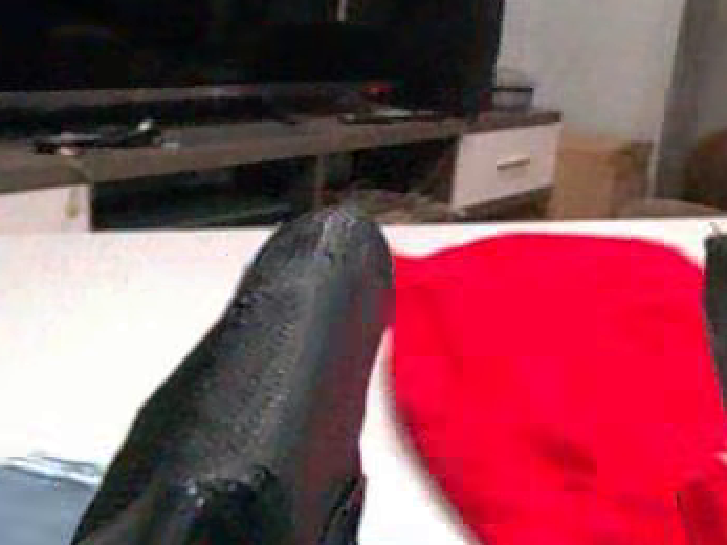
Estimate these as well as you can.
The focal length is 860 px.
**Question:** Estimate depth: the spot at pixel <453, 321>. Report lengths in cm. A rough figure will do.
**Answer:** It's roughly 52 centimeters from the lens.

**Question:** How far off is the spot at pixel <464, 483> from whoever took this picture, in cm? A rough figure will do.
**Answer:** It's roughly 38 centimeters from the lens.

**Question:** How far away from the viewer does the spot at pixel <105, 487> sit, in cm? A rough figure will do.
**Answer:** It's about 7 centimeters away.

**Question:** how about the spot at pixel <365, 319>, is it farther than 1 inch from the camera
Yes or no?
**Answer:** Yes

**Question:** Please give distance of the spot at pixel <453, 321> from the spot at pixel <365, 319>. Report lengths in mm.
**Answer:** 432 millimeters or so.

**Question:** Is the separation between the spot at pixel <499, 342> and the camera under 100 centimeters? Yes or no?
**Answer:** Yes

